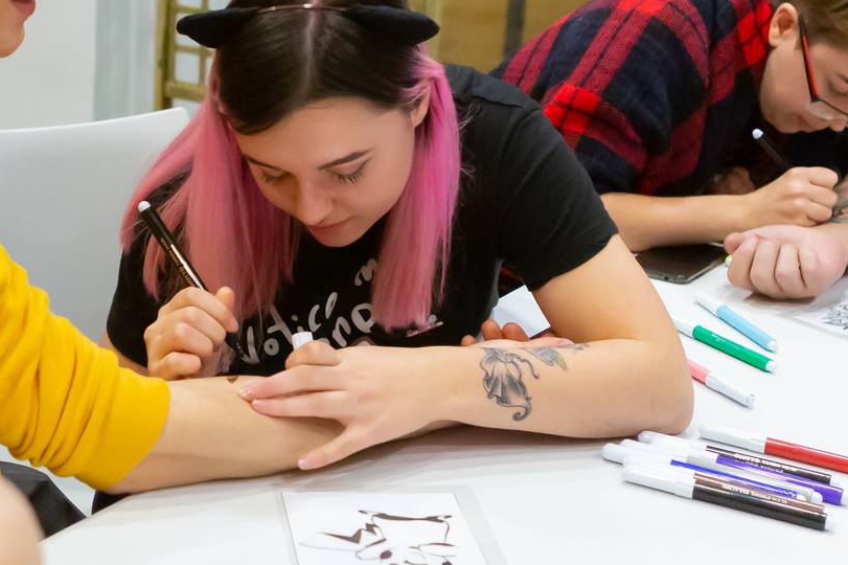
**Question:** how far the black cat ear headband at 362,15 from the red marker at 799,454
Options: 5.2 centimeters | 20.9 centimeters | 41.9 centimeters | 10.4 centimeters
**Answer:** 41.9 centimeters

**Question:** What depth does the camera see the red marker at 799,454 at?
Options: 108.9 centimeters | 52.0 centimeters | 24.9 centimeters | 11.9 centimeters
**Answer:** 108.9 centimeters

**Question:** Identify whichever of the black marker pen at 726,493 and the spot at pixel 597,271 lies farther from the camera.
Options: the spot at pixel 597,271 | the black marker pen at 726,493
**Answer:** the spot at pixel 597,271

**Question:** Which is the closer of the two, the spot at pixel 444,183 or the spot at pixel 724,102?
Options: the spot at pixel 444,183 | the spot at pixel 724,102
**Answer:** the spot at pixel 444,183

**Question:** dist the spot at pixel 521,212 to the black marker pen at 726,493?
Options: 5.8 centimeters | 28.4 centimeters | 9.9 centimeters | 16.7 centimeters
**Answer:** 28.4 centimeters

